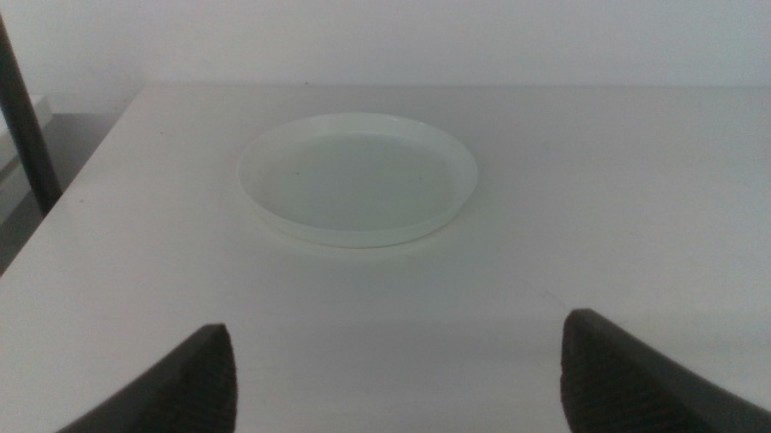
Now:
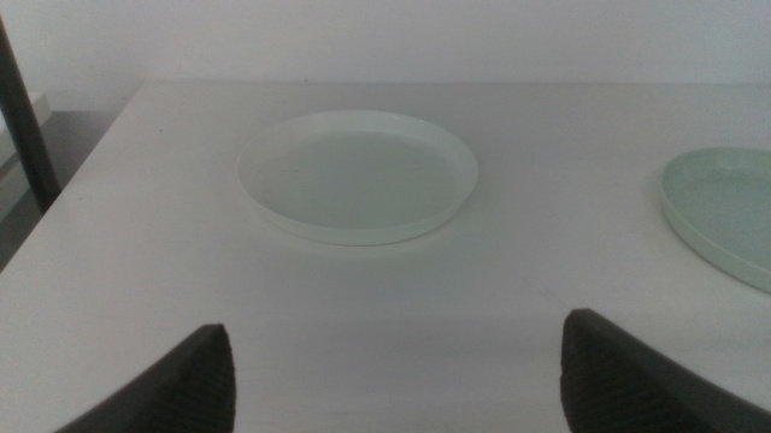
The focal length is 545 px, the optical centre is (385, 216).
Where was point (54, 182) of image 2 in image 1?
[55, 184]
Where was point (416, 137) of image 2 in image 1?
[416, 139]
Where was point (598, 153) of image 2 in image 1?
[598, 155]
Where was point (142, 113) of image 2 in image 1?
[143, 116]
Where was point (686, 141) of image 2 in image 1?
[686, 143]
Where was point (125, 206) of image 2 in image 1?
[126, 208]
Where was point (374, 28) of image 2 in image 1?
[374, 30]
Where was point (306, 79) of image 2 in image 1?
[307, 82]
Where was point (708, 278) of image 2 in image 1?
[709, 279]
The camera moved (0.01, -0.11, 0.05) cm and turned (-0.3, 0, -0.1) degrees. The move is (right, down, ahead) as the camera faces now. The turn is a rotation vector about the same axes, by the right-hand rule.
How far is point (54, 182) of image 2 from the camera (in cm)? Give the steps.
In image 1: (55, 184)
Lens distortion: small
Corrected for the turn = (55, 184) rotated by (0.3, 0, 0.1) degrees = (55, 181)
Shift in x = 55 - 54 = 1 px, too small to triangulate
Depth by eye ≈ 40.4 cm
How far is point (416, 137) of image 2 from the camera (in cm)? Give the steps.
In image 1: (416, 139)
Lens distortion: small
Corrected for the turn = (416, 139) rotated by (0.3, 0, 0.1) degrees = (416, 136)
Shift in y = 136 - 137 = -1 px, too small to triangulate
Depth by eye ≈ 48.7 cm
